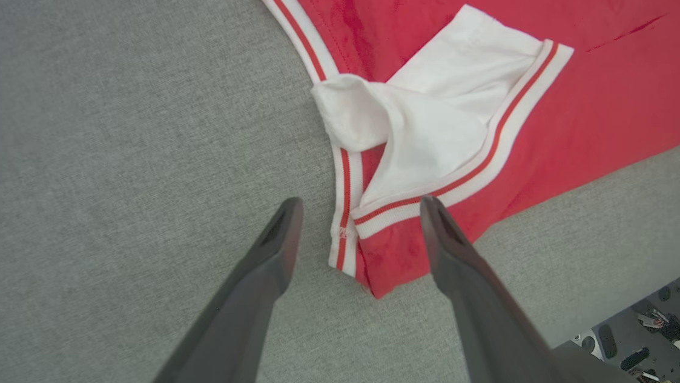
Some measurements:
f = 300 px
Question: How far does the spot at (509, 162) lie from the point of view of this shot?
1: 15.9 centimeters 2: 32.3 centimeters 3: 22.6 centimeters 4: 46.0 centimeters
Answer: 1

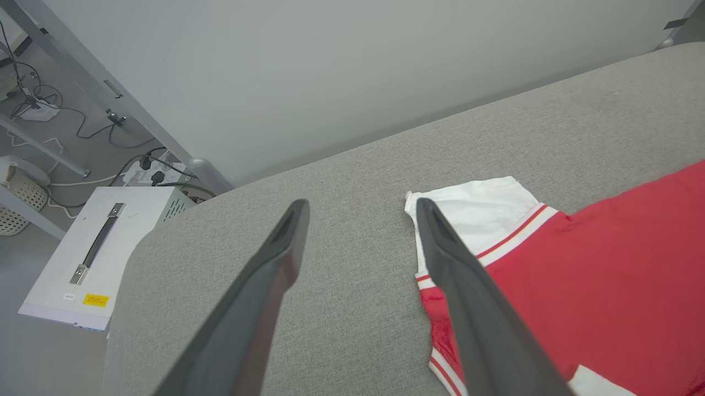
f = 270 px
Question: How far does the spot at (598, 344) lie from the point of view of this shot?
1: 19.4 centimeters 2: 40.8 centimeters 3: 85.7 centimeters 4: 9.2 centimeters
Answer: 1

